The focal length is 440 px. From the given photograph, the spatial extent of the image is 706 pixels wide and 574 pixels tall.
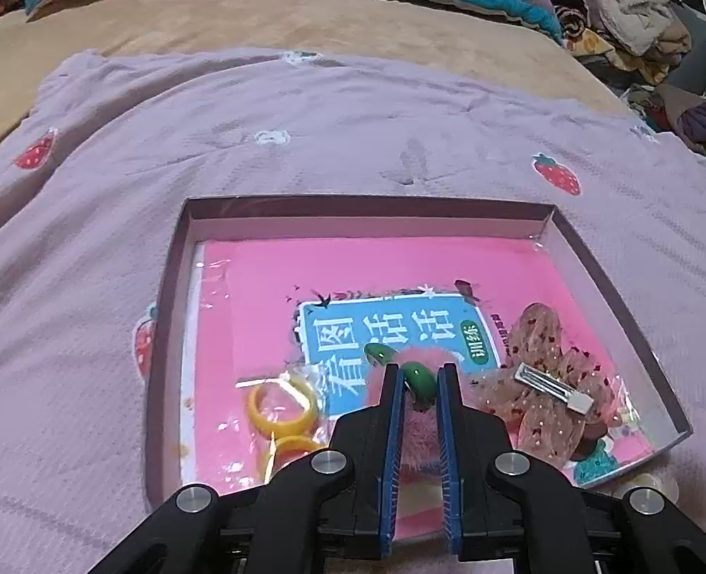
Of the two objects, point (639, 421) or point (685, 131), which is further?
point (685, 131)

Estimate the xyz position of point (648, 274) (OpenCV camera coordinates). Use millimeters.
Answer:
(284, -10, 351)

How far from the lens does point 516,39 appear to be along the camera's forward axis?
0.867 metres

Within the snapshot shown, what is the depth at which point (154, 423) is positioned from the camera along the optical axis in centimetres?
18.8

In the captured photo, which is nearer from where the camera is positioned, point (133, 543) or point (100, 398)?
point (133, 543)

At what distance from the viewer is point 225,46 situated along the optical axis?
585 millimetres

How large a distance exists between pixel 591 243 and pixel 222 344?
1.100 ft

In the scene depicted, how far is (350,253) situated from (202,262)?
10.9cm

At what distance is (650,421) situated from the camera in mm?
236

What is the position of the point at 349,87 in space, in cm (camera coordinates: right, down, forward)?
(-1.1, -24.3, 49.7)

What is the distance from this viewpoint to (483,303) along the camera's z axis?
304 millimetres

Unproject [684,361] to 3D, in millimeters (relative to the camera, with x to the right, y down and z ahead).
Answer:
(275, 67, 285)

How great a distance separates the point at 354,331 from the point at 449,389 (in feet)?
0.562

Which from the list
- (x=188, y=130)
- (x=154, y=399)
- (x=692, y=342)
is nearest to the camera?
(x=154, y=399)

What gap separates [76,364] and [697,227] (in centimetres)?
65.2

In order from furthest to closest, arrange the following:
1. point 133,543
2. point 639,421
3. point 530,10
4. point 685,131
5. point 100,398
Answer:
1. point 685,131
2. point 530,10
3. point 639,421
4. point 100,398
5. point 133,543

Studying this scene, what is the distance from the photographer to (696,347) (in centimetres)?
29.5

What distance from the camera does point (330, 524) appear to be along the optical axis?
6.7 cm

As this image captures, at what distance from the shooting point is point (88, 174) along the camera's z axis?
0.327 meters

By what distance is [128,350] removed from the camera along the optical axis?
240 mm

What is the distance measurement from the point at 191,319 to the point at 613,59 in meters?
1.803

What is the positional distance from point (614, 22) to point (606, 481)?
175.0 cm

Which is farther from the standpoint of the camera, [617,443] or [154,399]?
[617,443]
